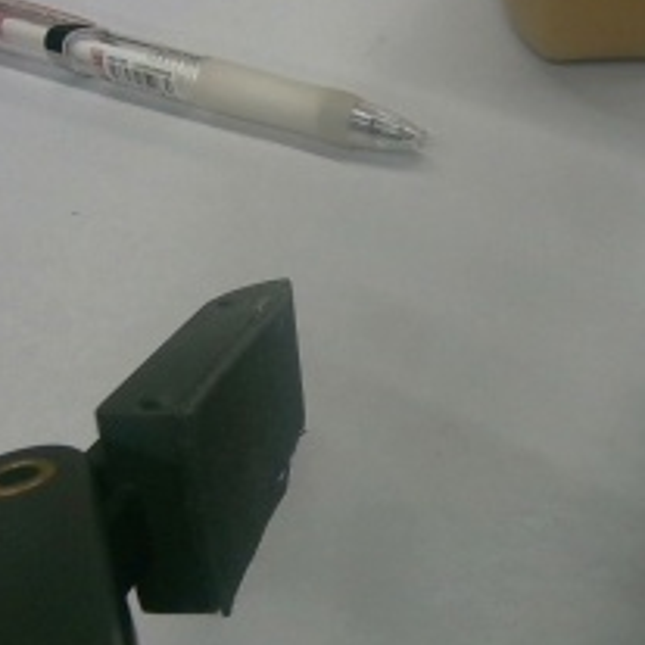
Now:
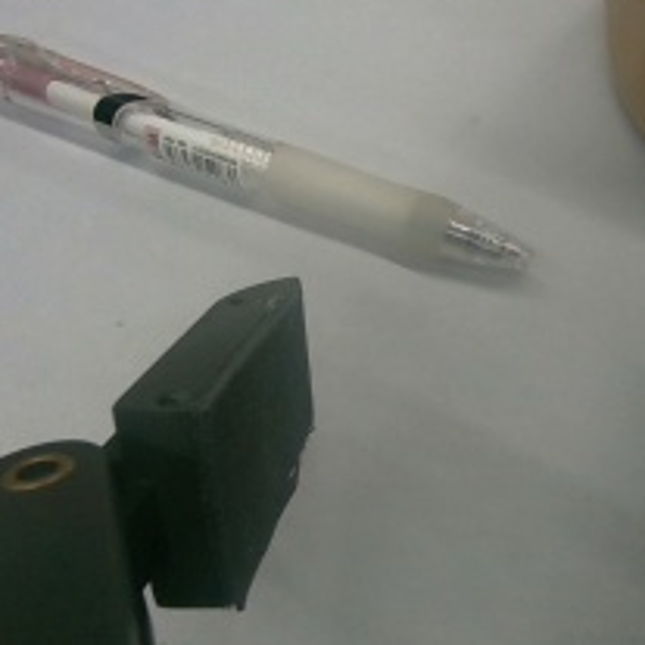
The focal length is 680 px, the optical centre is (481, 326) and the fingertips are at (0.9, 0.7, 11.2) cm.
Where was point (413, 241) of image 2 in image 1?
[324, 133]
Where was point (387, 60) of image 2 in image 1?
out of view
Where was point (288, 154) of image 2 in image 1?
[213, 66]
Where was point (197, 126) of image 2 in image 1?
[135, 48]
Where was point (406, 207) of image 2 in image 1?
[316, 103]
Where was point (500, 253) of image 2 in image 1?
[398, 135]
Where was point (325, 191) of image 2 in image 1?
[247, 94]
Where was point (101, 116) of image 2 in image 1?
[51, 45]
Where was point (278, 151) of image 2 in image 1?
[205, 64]
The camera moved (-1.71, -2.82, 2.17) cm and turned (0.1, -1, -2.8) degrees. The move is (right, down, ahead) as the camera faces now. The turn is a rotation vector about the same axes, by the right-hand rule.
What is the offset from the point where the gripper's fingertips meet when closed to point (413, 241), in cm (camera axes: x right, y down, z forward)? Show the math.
Same point in image 1: (324, 133)
Lens distortion: small
Corrected for the turn = (324, 133) rotated by (-0.1, 1, 2.8) degrees = (346, 128)
Parallax in y = 128 − 241 = -113 px
Pixels from centre = 128 − 326 = -198 px
Depth = (focal length × move down − pixels from centre × move ahead) / parallax = (680 × (-2.82) − (-198) × 2.17) / (-113) = (-1917.6 − (-429.66)) / (-113) = -1487.94 / (-113) = 13.2 cm
Right of the camera = (x − centre x) × depth / focal length = (413 − 481) × 13.2 / 680 = -1.3 cm
Down from the camera = (y − centre y) × depth / focal length = (241 − 326) × 13.2 / 680 = -1.6 cm
Offset = (right, down, depth) − fingertips = (-1.3, -1.6, 13.2) − (0.9, 0.7, 11.2) = (-2.2, -2.3, 2.0) cm
Is that point where the fingertips would close? no
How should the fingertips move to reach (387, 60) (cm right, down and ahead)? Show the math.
Same point in image 1: out of view, so can't triangulate
Depth ≈ 16.0 cm
Right of the camera = (x − centre x) × depth / focal length = (387 − 481) × 16.0 / 680 = -2.2 cm
Down from the camera = (y − centre y) × depth / focal length = (60 − 326) × 16.0 / 680 = -6.3 cm
Offset = (right, down, depth) − fingertips = (-2.2, -6.3, 16.0) − (0.9, 0.7, 11.2) = (-3.1, -7.0, 4.8) cm
Is that point where the fingertips would close? no
